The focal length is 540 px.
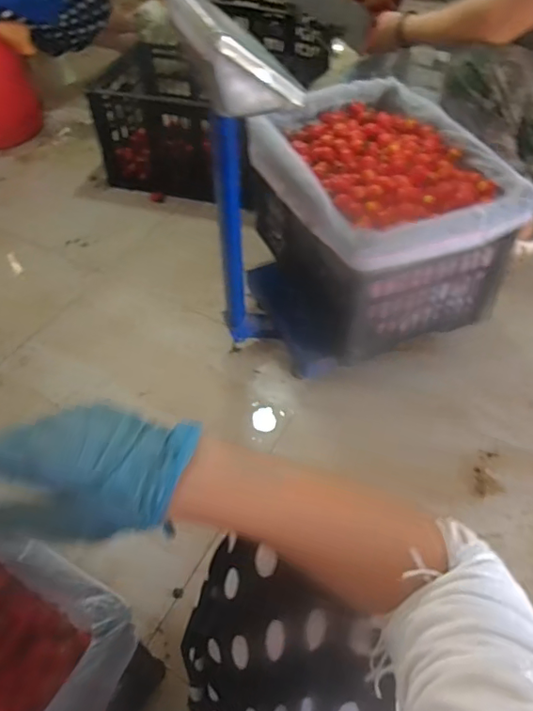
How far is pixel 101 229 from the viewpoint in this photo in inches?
56.27

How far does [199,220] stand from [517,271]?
82.7 centimetres

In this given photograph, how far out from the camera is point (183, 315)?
120.5cm

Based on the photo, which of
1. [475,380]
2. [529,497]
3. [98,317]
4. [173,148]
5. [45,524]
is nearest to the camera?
[45,524]

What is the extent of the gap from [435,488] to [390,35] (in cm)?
101.2

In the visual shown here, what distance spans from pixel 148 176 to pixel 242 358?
0.704 meters

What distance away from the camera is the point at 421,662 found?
290mm

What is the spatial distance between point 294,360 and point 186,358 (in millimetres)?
226

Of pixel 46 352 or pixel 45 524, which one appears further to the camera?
pixel 46 352

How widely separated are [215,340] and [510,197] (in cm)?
61.9

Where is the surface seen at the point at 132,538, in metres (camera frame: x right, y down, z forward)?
(-0.218, 0.296, 0.879)

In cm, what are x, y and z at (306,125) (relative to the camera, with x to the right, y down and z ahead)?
(8.3, -47.1, 108.4)

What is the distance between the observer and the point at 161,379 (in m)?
1.104

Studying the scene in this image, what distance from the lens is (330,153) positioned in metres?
1.014

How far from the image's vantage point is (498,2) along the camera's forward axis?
3.293ft

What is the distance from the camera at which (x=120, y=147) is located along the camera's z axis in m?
1.475

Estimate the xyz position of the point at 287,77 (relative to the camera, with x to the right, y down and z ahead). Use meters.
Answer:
(0.025, -0.339, 0.644)

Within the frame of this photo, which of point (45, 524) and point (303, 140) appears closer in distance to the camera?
point (45, 524)

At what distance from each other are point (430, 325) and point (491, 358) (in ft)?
0.608

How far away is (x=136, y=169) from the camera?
1498mm

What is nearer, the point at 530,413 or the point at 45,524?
the point at 45,524

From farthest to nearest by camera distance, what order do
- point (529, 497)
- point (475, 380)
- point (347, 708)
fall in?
point (475, 380) → point (529, 497) → point (347, 708)

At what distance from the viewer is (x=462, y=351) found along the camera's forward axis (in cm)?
111.3
